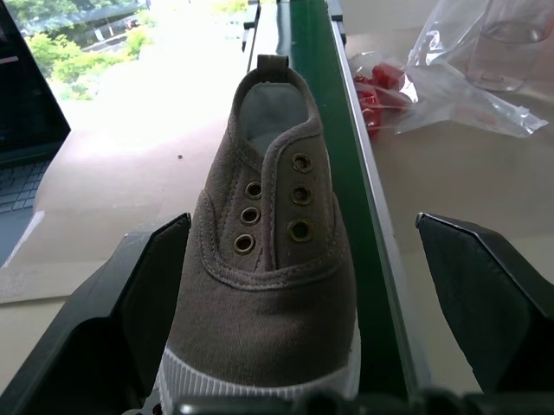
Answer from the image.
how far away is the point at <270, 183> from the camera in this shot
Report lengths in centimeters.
Around 11 centimeters.
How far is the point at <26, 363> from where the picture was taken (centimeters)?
I'd say 6 centimeters.
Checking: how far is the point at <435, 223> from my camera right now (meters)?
Roughly 0.10 meters from the viewpoint.
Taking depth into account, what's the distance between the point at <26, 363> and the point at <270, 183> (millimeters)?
Just about 76 millimeters.
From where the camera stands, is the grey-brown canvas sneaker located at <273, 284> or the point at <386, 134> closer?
The closer one is the grey-brown canvas sneaker located at <273, 284>.
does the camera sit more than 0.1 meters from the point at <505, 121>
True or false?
true
